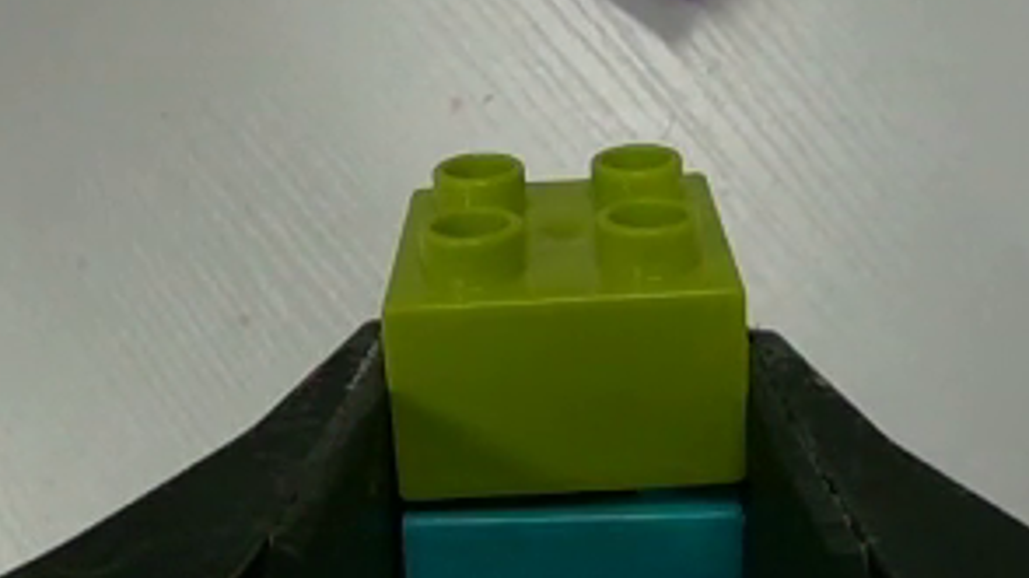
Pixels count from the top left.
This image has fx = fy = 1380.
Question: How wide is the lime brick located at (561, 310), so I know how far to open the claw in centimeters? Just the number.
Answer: 3.1

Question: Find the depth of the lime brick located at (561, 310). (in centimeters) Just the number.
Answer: 11.9

